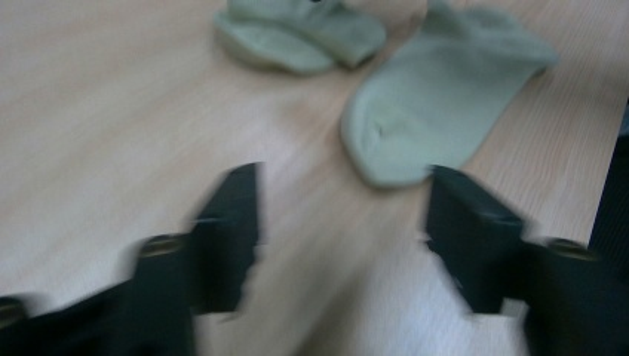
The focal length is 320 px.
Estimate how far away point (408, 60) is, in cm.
20.7
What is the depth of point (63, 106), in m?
0.156
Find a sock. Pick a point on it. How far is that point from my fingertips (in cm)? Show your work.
Where the fingertips would meet: at (342, 199), depth: about 11.4 cm
Sock: at (425, 107), depth: about 17.9 cm
Forward = object depth - fingertip depth = 17.9 - 11.4 = 6.5 cm
Right of the fingertips: about 5.2 cm
Down from the fingertips: about -4.7 cm
Distance = sqrt(forward^2 + right^2 + down^2) = sqrt(6.5^2 + 5.2^2 + (-4.7)^2) = 9.6 cm
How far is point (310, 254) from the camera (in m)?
0.131
